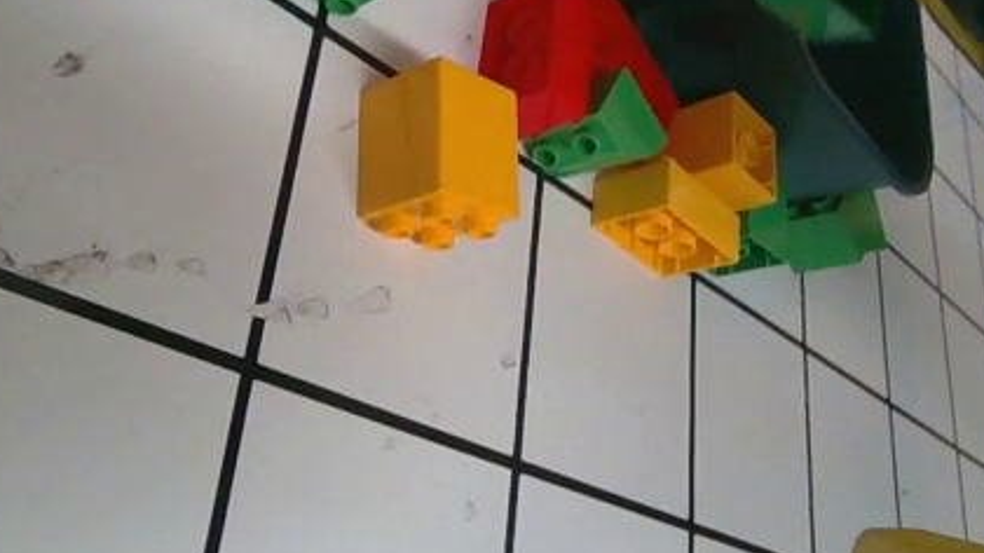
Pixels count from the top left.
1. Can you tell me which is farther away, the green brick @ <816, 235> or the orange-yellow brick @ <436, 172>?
green brick
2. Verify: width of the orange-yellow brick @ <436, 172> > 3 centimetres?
yes
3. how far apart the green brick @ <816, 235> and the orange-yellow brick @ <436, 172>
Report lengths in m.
0.265
